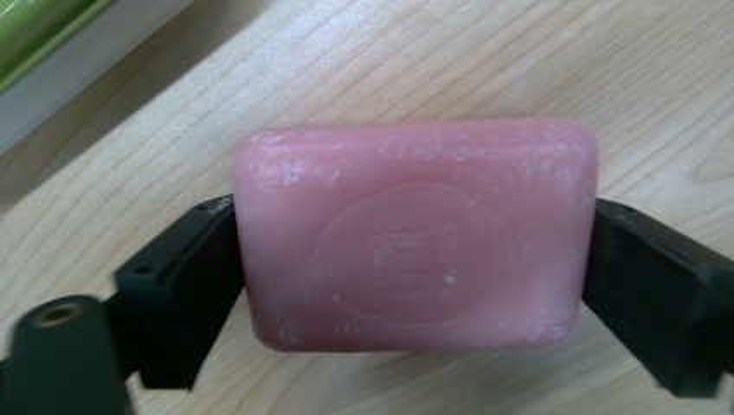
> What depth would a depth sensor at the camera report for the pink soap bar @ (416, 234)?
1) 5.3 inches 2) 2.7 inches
2
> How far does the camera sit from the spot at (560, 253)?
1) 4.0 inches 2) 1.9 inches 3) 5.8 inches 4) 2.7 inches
4
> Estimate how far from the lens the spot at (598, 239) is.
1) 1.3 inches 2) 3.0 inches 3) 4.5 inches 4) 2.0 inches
2
